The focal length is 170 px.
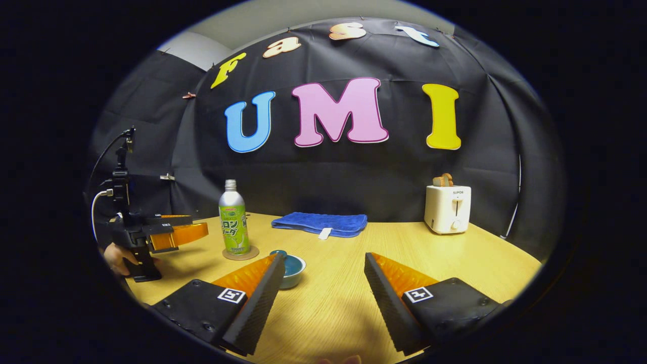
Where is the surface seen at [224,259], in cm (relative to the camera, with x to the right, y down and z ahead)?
(-23.5, 19.5, 29.2)

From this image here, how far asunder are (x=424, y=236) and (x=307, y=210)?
51.5 cm

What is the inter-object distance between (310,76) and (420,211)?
85.0 centimetres

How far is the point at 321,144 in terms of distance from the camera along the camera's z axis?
656mm

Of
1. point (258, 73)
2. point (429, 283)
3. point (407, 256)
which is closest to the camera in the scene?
point (429, 283)

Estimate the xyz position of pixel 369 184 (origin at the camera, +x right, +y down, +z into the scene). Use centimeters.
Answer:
(17.9, -1.0, 62.8)

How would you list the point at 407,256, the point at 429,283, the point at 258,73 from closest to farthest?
the point at 429,283 → the point at 407,256 → the point at 258,73

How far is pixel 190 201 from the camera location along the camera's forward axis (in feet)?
2.769

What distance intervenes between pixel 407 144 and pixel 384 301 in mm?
598

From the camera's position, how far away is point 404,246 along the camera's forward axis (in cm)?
37.1

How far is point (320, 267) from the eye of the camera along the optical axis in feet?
1.006

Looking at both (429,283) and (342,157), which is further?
(342,157)

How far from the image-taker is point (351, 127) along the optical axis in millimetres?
593

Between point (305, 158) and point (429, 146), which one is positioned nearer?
point (429, 146)

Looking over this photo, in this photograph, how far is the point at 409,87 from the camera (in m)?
0.466

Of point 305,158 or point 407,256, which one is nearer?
point 407,256

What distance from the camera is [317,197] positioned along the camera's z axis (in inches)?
28.15

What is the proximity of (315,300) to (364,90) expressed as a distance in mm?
746

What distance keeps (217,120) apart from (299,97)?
62.4 centimetres

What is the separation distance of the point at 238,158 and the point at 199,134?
0.526m

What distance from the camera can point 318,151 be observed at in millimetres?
666

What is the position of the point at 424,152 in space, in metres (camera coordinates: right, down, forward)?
(0.380, -0.146, 0.516)

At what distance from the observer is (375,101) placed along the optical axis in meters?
0.533
